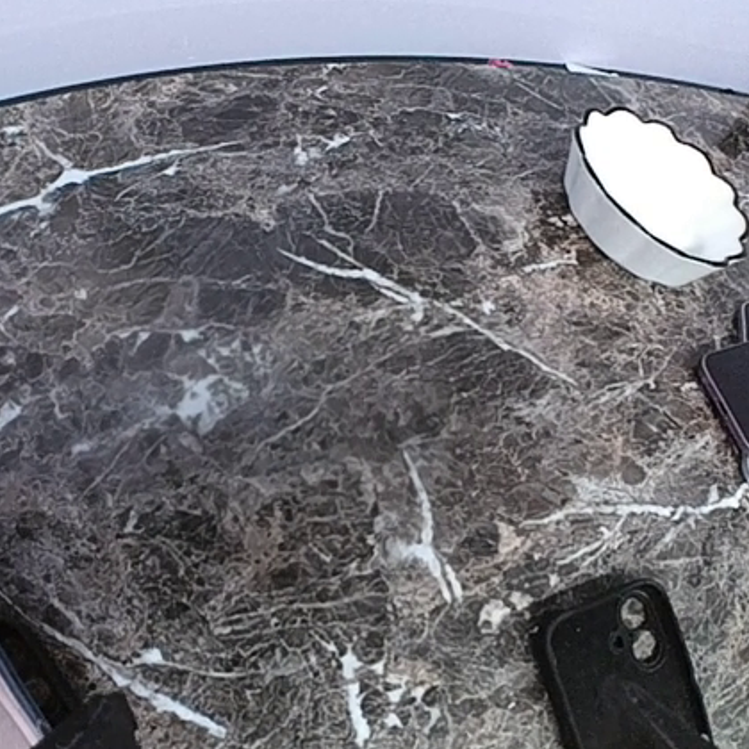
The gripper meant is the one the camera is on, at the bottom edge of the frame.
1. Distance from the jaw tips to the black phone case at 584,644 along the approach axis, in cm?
Around 12.1 cm to go.
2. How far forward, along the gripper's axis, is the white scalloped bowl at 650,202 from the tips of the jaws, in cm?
34.6 cm or so.
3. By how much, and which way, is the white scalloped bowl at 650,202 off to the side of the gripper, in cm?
Looks like 20.5 cm to the right.
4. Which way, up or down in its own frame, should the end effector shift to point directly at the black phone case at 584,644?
It's down.
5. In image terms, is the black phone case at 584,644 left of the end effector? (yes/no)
no
